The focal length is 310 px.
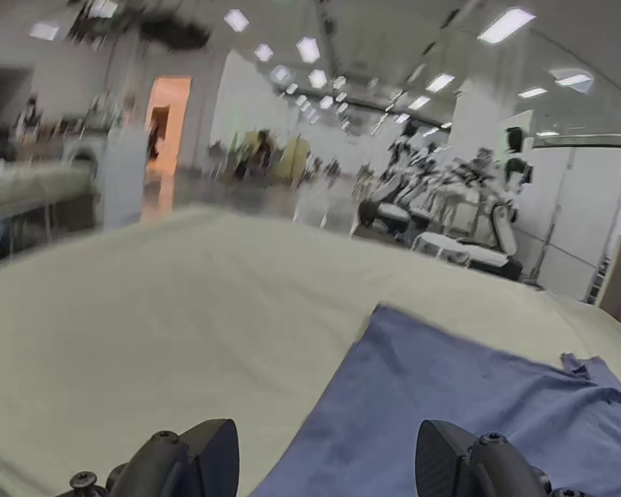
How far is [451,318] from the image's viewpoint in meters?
0.591

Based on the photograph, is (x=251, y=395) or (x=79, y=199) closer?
(x=251, y=395)

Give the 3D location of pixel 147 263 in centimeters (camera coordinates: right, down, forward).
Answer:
(-34.4, 2.2, 58.9)

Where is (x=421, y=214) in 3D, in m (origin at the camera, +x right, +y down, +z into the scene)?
(1.879, -0.612, 4.988)

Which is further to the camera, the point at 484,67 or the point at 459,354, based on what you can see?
the point at 484,67

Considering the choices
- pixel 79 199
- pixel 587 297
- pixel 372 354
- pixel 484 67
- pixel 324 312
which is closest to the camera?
pixel 372 354

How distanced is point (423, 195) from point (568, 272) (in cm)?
326.7

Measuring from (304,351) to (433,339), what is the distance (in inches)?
8.94

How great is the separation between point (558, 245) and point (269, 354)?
368.9 cm

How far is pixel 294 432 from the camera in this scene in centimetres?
26.2

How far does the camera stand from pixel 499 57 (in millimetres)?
4840

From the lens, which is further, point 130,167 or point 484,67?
point 484,67

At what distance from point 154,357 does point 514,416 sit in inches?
18.20

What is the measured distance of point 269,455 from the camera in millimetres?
231

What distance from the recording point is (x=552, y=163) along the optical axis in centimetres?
304.6

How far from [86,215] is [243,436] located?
1.898 metres

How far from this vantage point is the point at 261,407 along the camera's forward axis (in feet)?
0.948

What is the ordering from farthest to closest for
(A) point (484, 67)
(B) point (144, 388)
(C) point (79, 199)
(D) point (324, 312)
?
1. (A) point (484, 67)
2. (C) point (79, 199)
3. (D) point (324, 312)
4. (B) point (144, 388)

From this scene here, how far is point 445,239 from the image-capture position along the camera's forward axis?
5.837 ft

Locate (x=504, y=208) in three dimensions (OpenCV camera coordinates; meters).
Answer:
(1.768, -0.424, 2.444)

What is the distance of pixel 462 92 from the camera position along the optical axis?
17.943 feet

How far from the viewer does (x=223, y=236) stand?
2.831 ft

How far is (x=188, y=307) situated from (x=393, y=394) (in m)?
0.331
